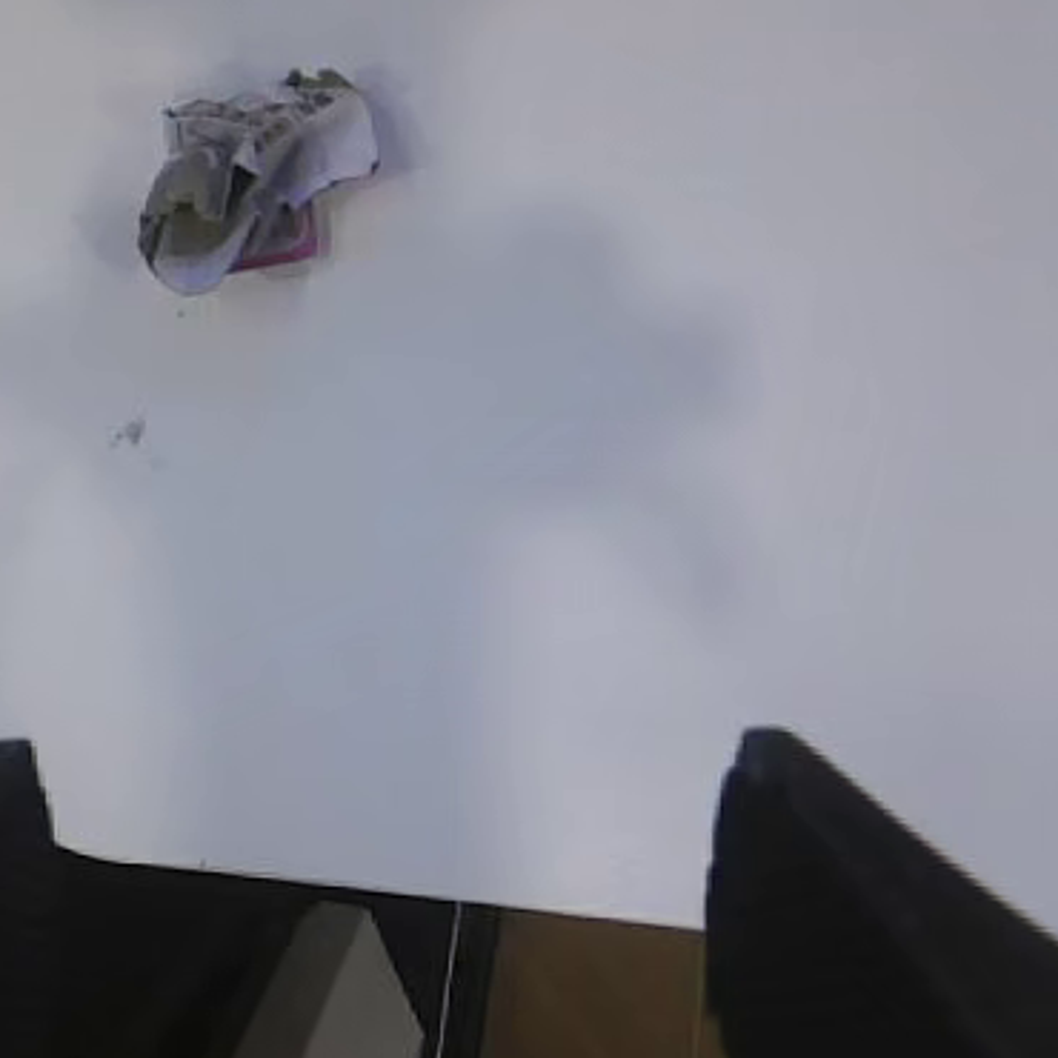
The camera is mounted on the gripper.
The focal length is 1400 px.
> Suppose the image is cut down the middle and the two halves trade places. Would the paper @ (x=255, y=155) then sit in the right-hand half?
Yes.
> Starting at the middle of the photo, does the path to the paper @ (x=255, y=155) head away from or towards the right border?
Away from.
